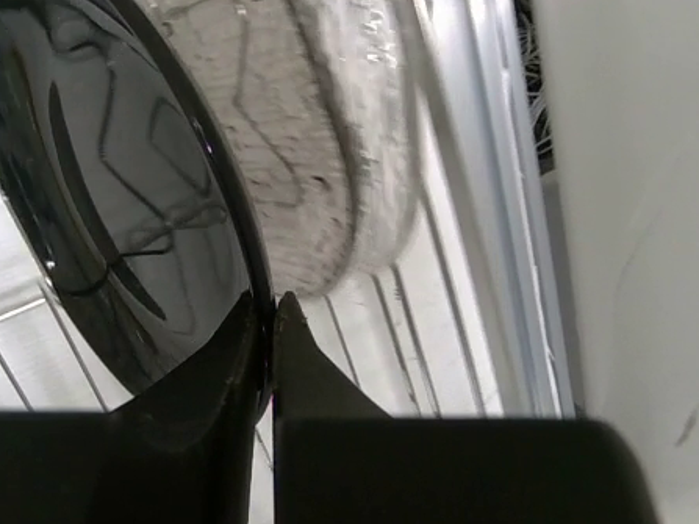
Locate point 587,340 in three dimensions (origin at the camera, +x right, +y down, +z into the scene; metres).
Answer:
(0.177, 0.058, 0.478)

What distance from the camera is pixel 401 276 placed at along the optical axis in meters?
0.359

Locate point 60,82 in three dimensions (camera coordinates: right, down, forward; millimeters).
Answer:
(-86, -54, 173)

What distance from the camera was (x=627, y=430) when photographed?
0.478 meters

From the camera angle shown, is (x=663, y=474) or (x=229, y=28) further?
(x=663, y=474)

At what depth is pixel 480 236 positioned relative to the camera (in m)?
0.385

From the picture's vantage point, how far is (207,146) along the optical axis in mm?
131

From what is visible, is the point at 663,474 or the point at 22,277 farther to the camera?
the point at 663,474

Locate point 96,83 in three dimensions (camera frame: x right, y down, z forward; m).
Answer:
(-0.072, -0.051, 0.166)

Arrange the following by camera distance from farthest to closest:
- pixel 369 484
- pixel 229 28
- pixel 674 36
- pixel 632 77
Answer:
1. pixel 632 77
2. pixel 674 36
3. pixel 229 28
4. pixel 369 484

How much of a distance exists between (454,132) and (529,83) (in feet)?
0.283

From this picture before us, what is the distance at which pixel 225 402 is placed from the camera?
81mm

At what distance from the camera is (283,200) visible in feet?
0.764

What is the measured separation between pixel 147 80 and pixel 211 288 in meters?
0.059

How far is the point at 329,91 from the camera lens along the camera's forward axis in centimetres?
16.4

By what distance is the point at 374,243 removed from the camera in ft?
0.634

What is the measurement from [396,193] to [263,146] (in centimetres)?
6.5

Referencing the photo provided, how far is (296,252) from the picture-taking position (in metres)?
0.225

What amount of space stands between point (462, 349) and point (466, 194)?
0.097 m

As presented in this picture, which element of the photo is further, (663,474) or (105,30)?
(663,474)

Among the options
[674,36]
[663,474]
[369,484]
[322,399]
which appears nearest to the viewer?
[369,484]

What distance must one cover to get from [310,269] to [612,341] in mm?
314

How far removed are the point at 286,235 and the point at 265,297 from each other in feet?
0.334
